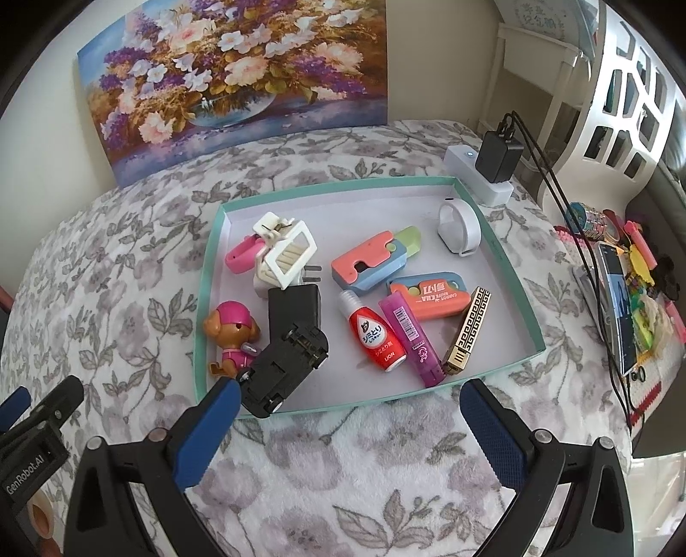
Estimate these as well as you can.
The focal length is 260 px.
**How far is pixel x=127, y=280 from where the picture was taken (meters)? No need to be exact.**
0.26 m

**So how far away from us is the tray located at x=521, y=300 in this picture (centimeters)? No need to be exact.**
21 cm

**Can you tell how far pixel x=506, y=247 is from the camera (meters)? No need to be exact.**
0.27 m

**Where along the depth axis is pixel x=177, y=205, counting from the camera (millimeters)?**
327 mm

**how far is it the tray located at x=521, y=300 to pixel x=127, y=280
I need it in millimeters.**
469 mm

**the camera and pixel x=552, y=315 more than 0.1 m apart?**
yes

